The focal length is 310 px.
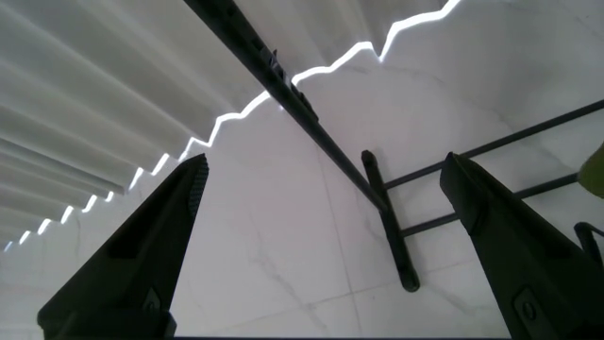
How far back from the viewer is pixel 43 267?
4.923 ft

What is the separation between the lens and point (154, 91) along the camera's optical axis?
110.2 centimetres

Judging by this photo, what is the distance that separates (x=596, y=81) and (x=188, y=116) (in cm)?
126.6

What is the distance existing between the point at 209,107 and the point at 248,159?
0.928ft

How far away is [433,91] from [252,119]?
0.687 meters

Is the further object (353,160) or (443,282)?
(353,160)

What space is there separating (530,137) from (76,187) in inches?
68.85

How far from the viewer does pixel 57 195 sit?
1441 millimetres

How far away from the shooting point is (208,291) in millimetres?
1006

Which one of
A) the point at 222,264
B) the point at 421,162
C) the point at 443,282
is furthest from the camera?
the point at 222,264

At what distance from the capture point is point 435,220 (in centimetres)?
77.0

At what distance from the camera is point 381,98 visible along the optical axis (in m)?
1.003

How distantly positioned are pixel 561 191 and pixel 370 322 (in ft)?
1.730

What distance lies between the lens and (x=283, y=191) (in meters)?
1.031

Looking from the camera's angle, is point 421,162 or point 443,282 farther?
point 421,162

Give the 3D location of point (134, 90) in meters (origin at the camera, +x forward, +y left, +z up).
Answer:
(1.070, 0.584, 0.288)

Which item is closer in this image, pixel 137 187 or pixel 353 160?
pixel 353 160

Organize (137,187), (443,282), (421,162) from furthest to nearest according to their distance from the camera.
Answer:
(137,187) > (421,162) > (443,282)

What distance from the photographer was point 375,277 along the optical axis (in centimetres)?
78.2

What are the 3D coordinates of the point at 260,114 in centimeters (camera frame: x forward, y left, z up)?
(124.4, 15.9, 23.1)

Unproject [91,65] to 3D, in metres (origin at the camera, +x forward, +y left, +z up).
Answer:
(0.961, 0.665, 0.337)

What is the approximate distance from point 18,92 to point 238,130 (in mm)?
727

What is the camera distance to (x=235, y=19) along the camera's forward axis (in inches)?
10.69
